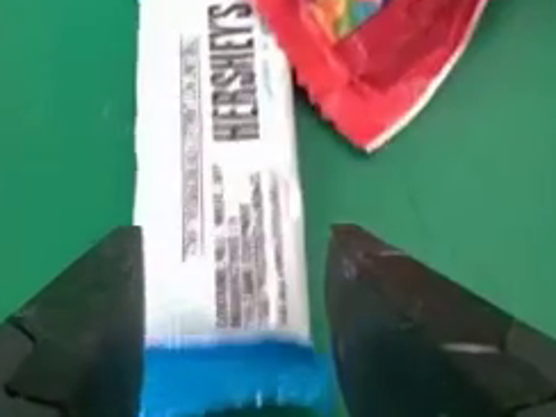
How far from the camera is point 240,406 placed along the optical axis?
0.131m

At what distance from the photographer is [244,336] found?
126 mm

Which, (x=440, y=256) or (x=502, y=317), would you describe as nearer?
(x=502, y=317)

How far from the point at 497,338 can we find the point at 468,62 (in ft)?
0.314

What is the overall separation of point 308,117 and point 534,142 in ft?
0.144

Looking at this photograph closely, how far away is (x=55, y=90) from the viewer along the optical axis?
0.501ft

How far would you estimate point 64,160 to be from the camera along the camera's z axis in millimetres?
147

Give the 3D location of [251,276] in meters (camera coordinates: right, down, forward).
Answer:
(-0.005, 0.011, 0.127)

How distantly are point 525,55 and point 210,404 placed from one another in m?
0.096

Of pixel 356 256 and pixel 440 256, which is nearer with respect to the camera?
pixel 356 256

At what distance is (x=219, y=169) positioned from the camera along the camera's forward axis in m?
0.133

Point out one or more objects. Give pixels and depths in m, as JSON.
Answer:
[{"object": "flat white bar", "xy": [217, 167], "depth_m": 0.133}]

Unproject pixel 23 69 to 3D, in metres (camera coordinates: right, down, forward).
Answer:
(-0.056, -0.030, 0.154)

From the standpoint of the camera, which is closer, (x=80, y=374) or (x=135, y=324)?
(x=80, y=374)

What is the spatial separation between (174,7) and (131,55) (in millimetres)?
16

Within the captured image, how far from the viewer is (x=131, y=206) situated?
145 mm

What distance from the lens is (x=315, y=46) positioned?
14.6 cm

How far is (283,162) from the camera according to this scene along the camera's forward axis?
135mm
